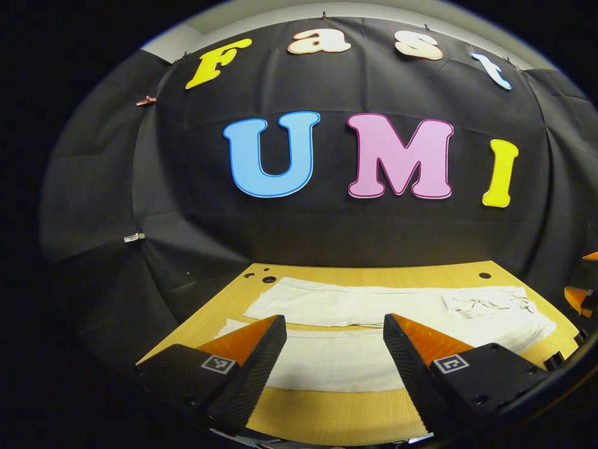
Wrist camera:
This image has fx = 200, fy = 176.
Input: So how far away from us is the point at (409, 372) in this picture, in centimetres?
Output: 6.5 centimetres.
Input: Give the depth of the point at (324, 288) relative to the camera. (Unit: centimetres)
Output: 59.4 centimetres.
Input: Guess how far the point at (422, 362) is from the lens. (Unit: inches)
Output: 2.4 inches.
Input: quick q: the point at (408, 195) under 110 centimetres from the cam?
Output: Yep.
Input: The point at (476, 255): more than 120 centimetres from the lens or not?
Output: Nope.
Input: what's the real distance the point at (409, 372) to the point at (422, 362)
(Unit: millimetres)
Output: 12 millimetres.
